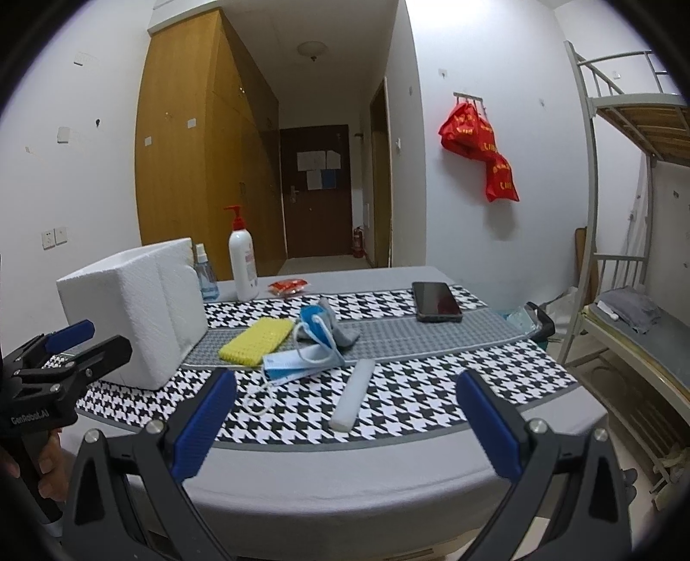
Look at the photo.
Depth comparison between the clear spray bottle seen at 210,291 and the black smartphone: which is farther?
The clear spray bottle.
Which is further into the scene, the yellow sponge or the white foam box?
The yellow sponge.
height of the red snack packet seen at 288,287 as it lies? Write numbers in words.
Three centimetres.
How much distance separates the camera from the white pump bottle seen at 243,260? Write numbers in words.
Fifty centimetres.
